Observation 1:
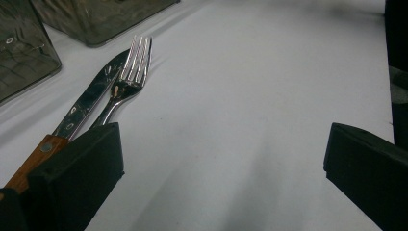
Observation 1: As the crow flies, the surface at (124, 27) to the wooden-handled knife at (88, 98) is 98 millimetres.
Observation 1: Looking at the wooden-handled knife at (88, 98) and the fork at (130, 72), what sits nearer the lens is the wooden-handled knife.
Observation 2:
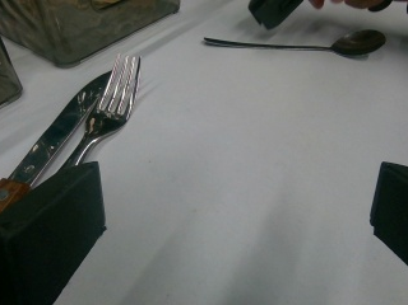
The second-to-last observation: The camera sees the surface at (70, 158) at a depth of 61 millimetres.
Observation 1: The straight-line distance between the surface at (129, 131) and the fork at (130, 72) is 61 millimetres.
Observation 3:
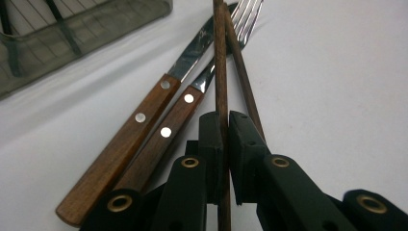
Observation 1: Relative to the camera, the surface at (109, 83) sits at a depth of 168 millimetres.
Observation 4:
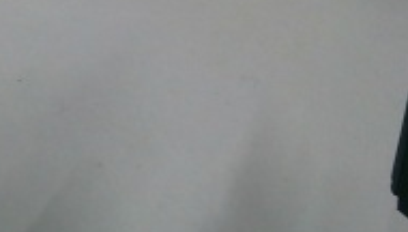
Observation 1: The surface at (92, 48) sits 198 millimetres from the camera.
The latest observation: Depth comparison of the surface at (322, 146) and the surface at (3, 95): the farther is the surface at (322, 146).
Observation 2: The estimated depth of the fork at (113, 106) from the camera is 188 millimetres.
